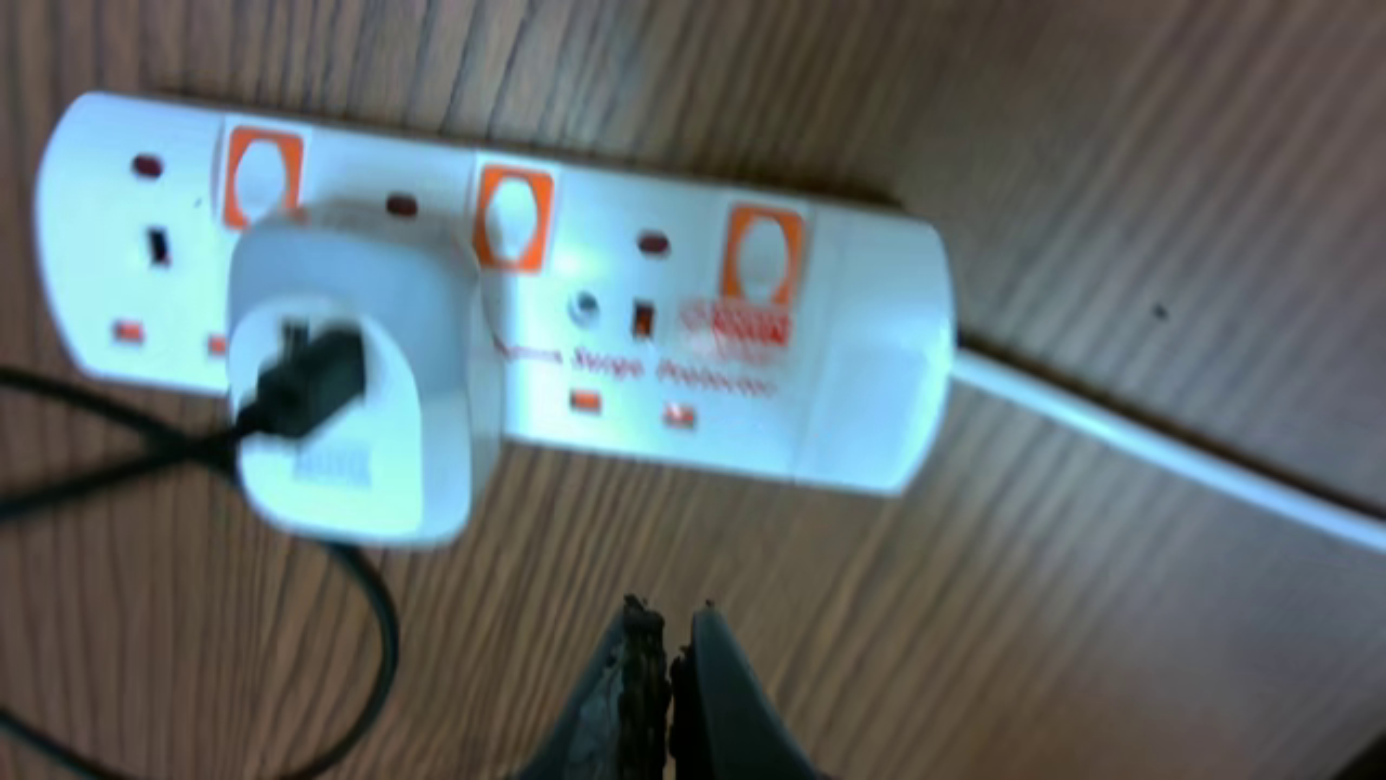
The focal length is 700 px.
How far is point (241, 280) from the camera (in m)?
0.129
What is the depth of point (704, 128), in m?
0.168
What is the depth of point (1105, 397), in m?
0.193
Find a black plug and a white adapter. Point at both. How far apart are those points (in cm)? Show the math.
Black plug: at (310, 382), depth ≈ 11.4 cm
White adapter: at (338, 267), depth ≈ 12.6 cm
Difference across the image ≈ 2.1 cm
Depth difference = 12.6 - 11.4 = 1.2 cm
Straight-line distance = √(difference across the image² + depth difference²) = √(2.1² + 1.2²) = 2.4 cm
